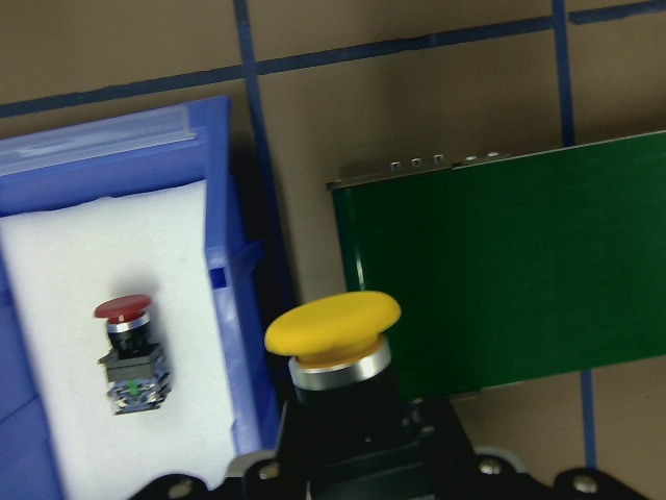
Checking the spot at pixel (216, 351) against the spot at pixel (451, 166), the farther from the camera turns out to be the spot at pixel (216, 351).
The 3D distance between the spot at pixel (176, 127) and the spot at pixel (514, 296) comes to 25.1 cm.
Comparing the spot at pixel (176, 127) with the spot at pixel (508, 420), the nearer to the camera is the spot at pixel (176, 127).
